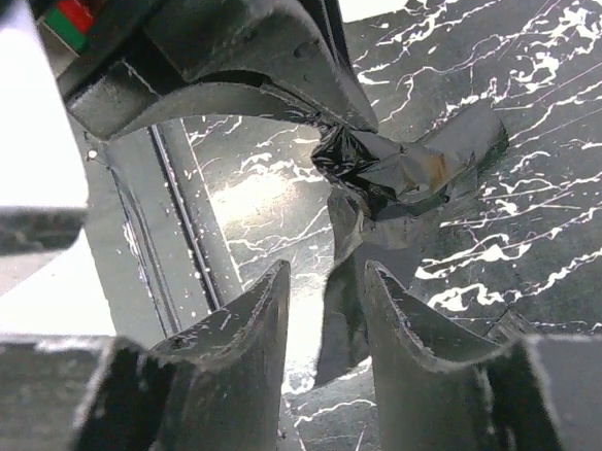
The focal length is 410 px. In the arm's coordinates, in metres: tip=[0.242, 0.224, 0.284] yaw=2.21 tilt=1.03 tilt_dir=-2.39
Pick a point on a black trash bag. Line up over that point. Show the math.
Black trash bag: at (395, 189)
Going straight down, the gripper lands at: (352, 274)
Offset right in the picture ≈ 0.024 m
Offset up in the picture ≈ 0.039 m
Picture right, in the arm's axes = (cos(yaw), sin(yaw)) = (cos(2.21), sin(2.21)) = (-0.597, 0.803)
Picture up, in the arm's axes = (-sin(yaw), cos(yaw)) = (-0.803, -0.597)
Move = offset right × picture right + offset up × picture up = 0.024 × (-0.597, 0.803) + 0.039 × (-0.803, -0.597) = (-0.046, -0.004) m
New position = tip + move = (0.242, 0.224) + (-0.046, -0.004) = (0.196, 0.220) m
Distance to move = √((-0.046)² + (-0.004)²) = 0.046 m
Lined up already (within 0.02 m)? 0.046 ≥ 0.02, so no
